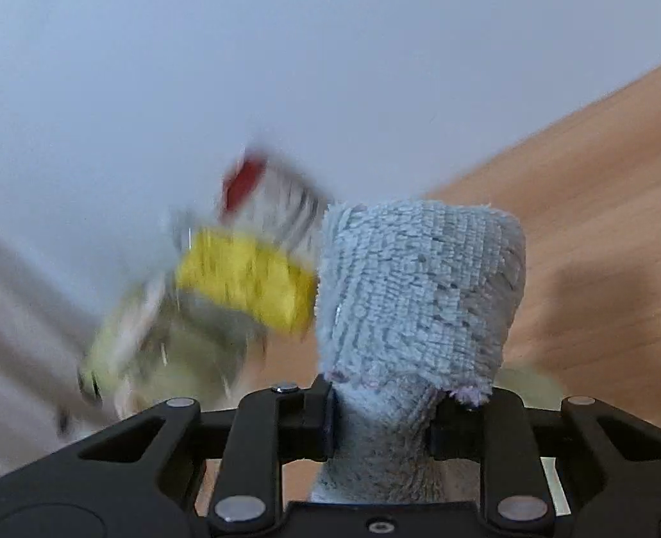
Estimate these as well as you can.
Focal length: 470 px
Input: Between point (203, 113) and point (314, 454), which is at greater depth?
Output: Point (203, 113) is the more distant one.
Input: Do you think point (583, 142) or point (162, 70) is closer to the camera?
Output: Point (583, 142) is closer to the camera.
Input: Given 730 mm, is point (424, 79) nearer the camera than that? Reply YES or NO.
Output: YES.
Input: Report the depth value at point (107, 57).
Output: The depth is 551 mm.
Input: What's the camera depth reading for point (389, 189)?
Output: Roughly 615 mm.
